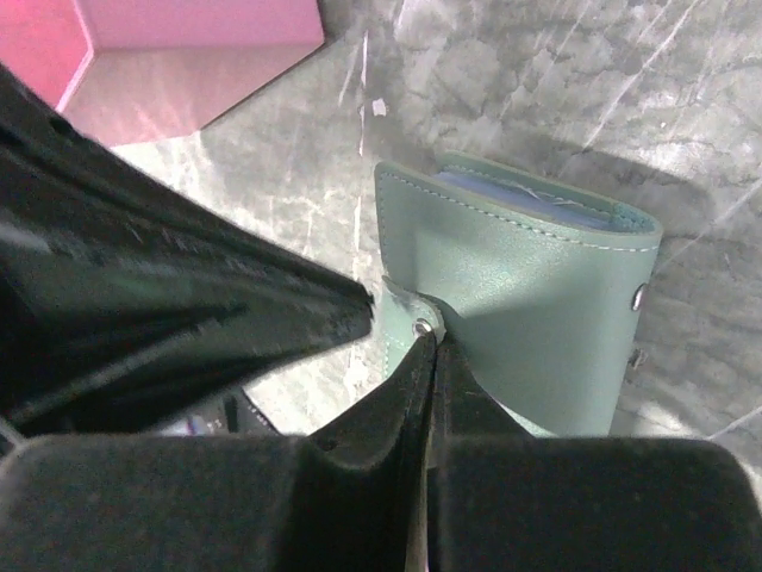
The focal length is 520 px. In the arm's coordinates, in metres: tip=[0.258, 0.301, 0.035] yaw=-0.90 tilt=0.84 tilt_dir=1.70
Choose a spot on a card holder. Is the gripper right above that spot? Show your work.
Card holder: at (518, 249)
Where the gripper would land: (502, 313)
Gap right in the image ≈ 0.024 m
Gap up in the image ≈ 0.038 m
Image right, in the arm's axes = (cos(yaw), sin(yaw)) = (cos(-0.90), sin(-0.90)) = (0.622, -0.783)
Image up, in the arm's axes = (-sin(yaw), cos(yaw)) = (0.783, 0.622)
Move = gap right × image right + gap up × image up = 0.024 × (0.622, -0.783) + 0.038 × (0.783, 0.622) = (0.045, 0.005) m
Goal = tip + move = (0.258, 0.301) + (0.045, 0.005) = (0.303, 0.306) m
Length of the move = √(0.045² + 0.005²) = 0.045 m
Lined up (within 0.02 m)? 0.045 ≥ 0.02, so no
